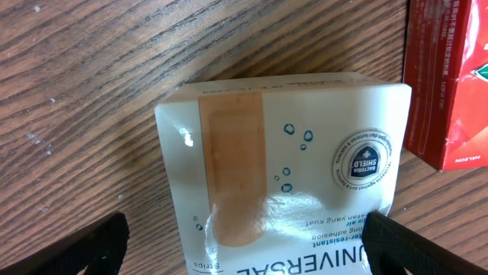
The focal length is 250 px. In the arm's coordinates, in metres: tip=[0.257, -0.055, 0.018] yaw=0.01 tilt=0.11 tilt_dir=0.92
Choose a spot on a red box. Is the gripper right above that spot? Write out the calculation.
Red box: at (446, 54)
Going straight down, the gripper lands at: (241, 227)
Error right in the picture ≈ 0.070 m
Error up in the picture ≈ 0.063 m
Picture right, in the arm's axes = (cos(yaw), sin(yaw)) = (cos(0.01), sin(0.01)) = (1.000, 0.010)
Picture up, in the arm's axes = (-sin(yaw), cos(yaw)) = (-0.010, 1.000)
Move = error right * picture right + error up * picture up = 0.070 * (1.000, 0.010) + 0.063 * (-0.010, 1.000) = (0.069, 0.064) m
New position = tip + move = (0.257, -0.055) + (0.069, 0.064) = (0.326, 0.009) m
Distance to move = sqrt(0.069^2 + 0.064^2) = 0.094 m
Lined up (within 0.02 m)? 0.094 >= 0.02, so no
